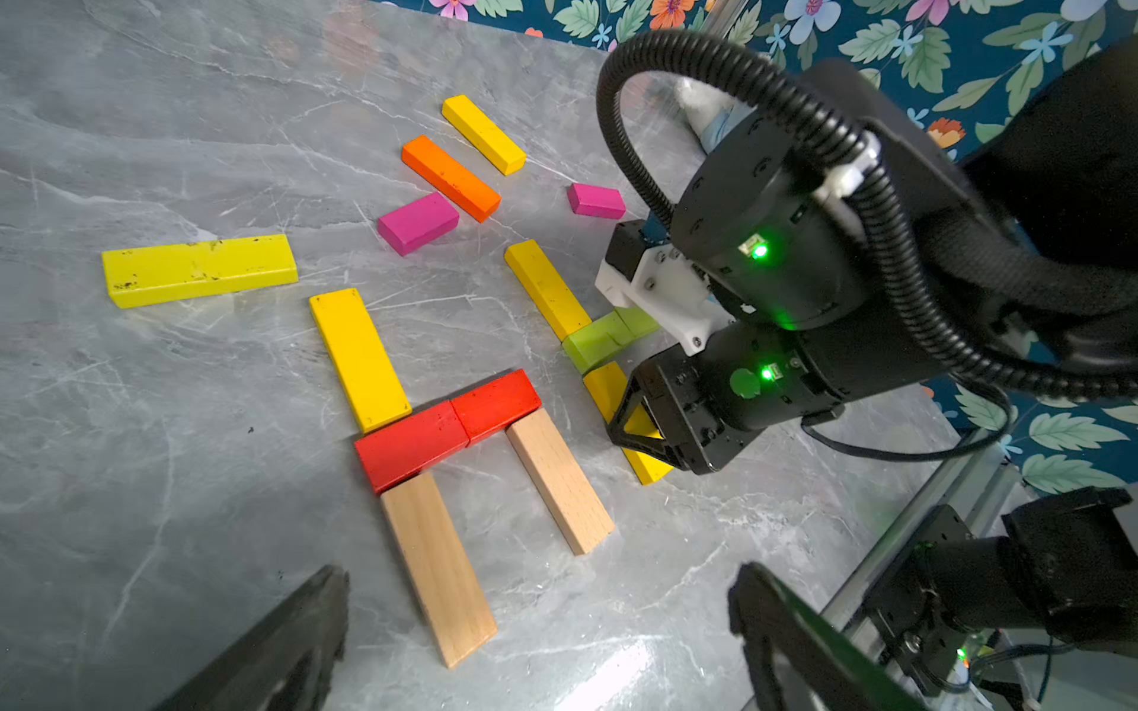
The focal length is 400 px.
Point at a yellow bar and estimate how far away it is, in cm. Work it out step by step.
Location: (152, 275)
Edges: (197, 243), (203, 296)
Size in the image = √((203 − 197)² + (296 − 243)²) = 53 px
Physical size ≈ 3.1 cm
Distance = focal length × physical size ÷ size in the image = 400 × 3.1 ÷ 53 = 23.4 cm
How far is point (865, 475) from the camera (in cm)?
41.4
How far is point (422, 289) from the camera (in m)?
0.30
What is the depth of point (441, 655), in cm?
20.2
